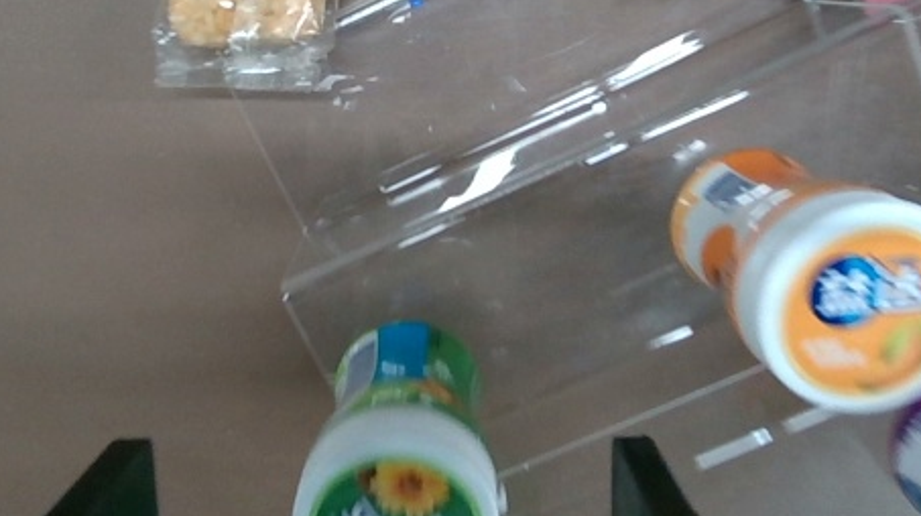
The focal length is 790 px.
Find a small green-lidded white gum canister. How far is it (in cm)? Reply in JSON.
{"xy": [397, 500], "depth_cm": 20.0}
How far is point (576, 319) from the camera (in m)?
0.37
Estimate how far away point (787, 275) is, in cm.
18.8
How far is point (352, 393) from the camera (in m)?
0.24
